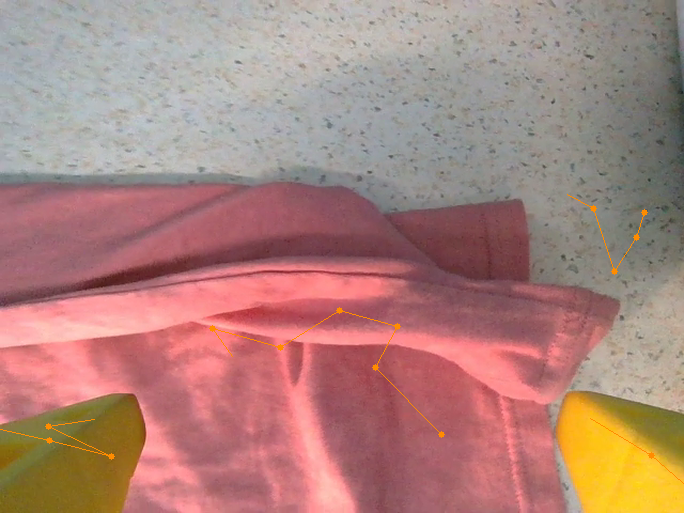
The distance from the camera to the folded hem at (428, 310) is 169 mm.
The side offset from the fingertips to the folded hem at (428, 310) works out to 32 mm right.
